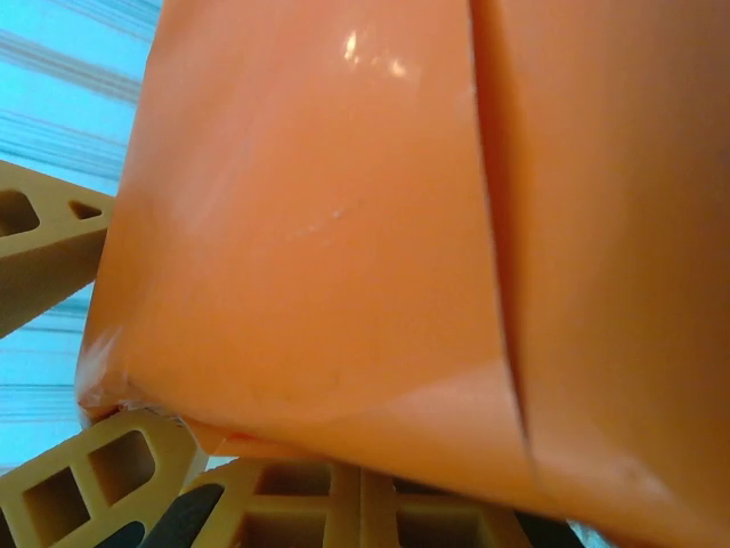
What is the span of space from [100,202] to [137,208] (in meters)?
0.033

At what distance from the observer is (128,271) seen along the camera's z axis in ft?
0.257

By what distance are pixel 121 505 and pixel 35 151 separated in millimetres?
615

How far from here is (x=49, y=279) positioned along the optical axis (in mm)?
108

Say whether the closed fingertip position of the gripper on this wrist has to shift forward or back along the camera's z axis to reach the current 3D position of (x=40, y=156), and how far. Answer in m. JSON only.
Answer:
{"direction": "forward", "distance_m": 0.456}

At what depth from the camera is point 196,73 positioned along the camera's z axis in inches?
2.66

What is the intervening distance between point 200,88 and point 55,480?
7.4cm

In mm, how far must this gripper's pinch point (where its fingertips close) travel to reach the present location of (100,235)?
75

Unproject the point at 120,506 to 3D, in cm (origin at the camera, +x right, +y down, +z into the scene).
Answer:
(-4.4, 4.3, 8.1)

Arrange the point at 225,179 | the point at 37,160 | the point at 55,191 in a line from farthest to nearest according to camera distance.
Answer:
the point at 37,160, the point at 55,191, the point at 225,179

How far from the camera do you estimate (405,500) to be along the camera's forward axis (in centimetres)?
6.0

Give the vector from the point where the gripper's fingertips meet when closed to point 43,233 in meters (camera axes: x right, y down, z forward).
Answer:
(-0.069, -0.042, 0.001)

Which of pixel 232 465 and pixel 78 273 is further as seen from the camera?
pixel 78 273

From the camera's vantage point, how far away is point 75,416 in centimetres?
60.8

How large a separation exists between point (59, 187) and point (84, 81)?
23.04 inches

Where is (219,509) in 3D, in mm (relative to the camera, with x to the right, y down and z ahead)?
(-19, 31, 58)

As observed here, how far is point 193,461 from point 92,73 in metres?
0.638

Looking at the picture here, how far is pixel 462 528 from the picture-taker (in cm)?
6.0

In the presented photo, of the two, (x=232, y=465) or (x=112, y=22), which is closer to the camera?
(x=232, y=465)

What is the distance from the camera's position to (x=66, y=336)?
1.927 feet

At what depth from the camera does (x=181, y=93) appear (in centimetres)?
7.1

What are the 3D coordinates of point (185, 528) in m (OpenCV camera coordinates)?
(-0.022, 0.032, 0.055)

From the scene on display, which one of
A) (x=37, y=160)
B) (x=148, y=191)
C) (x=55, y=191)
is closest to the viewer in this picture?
(x=148, y=191)

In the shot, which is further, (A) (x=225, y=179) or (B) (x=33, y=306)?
(B) (x=33, y=306)

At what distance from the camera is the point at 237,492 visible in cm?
6.2
